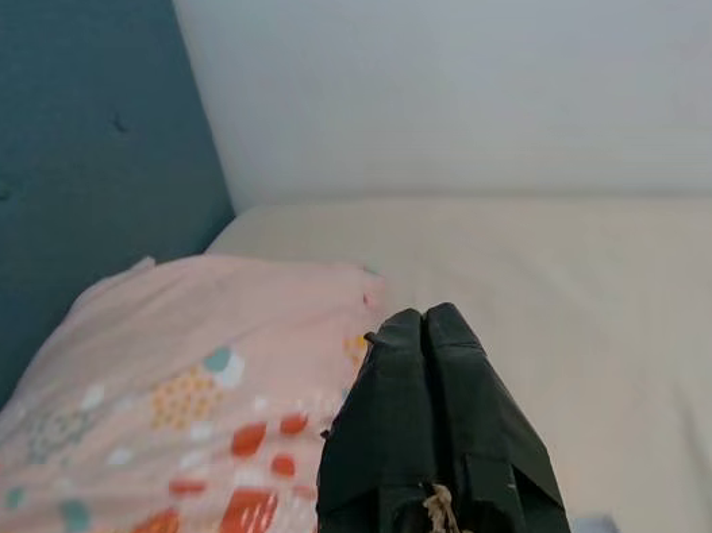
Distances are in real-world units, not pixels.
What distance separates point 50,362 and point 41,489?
0.572 feet

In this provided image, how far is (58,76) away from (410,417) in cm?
70.9

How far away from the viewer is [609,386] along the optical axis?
56.7 cm

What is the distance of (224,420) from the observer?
43.6cm

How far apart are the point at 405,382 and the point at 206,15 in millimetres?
919

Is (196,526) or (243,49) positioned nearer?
(196,526)

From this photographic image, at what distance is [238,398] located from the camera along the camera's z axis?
456 millimetres

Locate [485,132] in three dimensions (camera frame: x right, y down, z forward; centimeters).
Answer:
(20.6, -21.2, 87.2)

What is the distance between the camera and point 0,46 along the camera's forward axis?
0.567m

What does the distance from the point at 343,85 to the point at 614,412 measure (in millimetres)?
611

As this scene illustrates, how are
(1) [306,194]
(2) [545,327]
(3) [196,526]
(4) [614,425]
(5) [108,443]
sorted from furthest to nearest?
(1) [306,194]
(2) [545,327]
(4) [614,425]
(5) [108,443]
(3) [196,526]

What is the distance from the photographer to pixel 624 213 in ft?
2.724

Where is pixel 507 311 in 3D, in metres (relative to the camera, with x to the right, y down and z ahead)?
(0.190, 0.056, 0.690)

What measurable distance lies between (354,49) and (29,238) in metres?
0.524

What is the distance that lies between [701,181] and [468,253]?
1.308ft

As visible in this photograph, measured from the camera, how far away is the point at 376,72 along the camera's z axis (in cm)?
85.5

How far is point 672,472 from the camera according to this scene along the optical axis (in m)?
0.480

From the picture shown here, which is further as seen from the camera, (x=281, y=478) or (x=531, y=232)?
(x=531, y=232)

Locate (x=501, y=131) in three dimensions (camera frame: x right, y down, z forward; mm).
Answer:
(230, -213, 866)

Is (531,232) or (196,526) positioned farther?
(531,232)

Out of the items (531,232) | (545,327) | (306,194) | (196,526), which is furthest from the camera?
(306,194)

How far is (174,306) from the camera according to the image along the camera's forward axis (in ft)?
1.841

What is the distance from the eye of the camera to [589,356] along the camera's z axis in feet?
1.983
